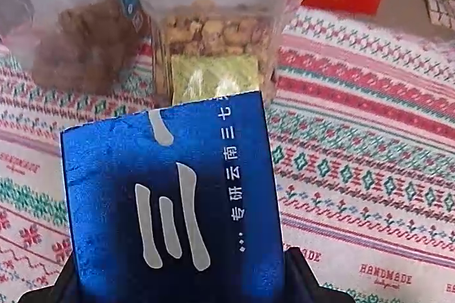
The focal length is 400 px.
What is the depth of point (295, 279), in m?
0.097
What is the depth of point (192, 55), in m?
0.254
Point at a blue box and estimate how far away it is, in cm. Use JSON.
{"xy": [169, 192], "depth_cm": 10.1}
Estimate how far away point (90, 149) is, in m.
0.104
